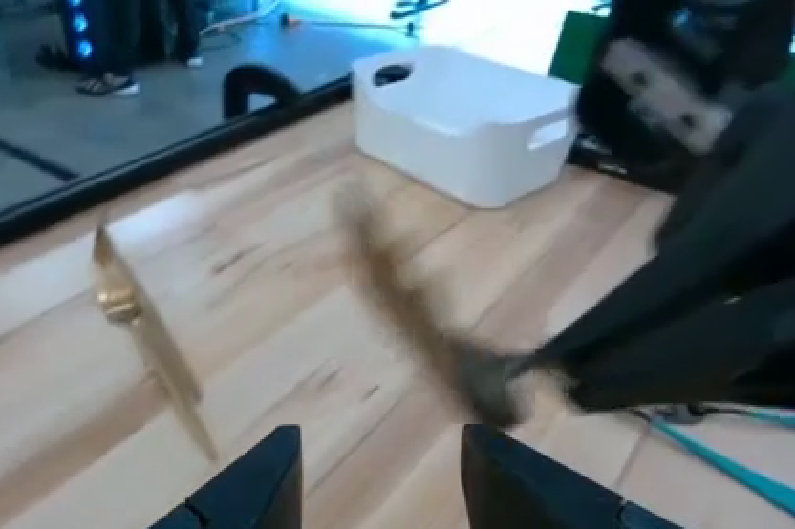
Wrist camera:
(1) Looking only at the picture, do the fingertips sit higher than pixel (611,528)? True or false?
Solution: True.
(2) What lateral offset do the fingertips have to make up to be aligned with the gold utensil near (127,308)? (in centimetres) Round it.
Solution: For the fingers to line up with the gold utensil near (127,308), the hand should shift 15 centimetres to the left.
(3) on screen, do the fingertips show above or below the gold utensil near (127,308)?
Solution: In the picture, the fingertips are below the gold utensil near (127,308).
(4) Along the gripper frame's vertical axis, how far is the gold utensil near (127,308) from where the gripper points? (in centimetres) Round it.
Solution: The up/down move of the end effector in its own frame that lines it up with the gold utensil near (127,308) is 7 centimetres down.
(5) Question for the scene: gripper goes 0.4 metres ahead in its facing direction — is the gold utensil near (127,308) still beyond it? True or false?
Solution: false
